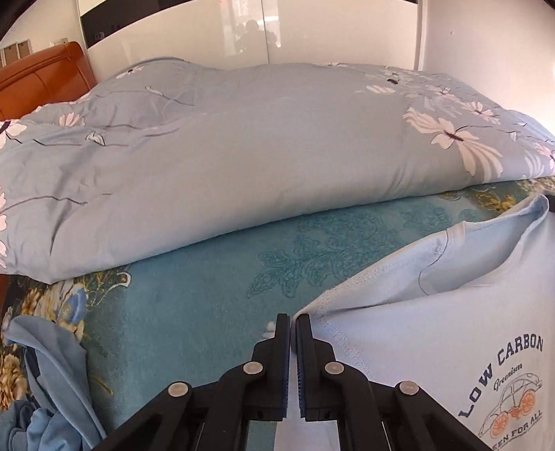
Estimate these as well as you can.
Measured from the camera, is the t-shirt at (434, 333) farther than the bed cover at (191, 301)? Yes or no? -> No.
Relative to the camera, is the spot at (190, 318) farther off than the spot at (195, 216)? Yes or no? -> No.
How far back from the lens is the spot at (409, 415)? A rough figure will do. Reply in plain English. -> Somewhere near 0.04 m.
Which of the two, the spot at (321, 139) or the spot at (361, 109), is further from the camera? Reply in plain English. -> The farther one is the spot at (361, 109).
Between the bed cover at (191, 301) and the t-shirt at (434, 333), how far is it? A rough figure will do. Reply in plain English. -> Somewhere around 0.25 m.
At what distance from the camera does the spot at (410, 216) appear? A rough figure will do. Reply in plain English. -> I'd estimate 0.31 m.
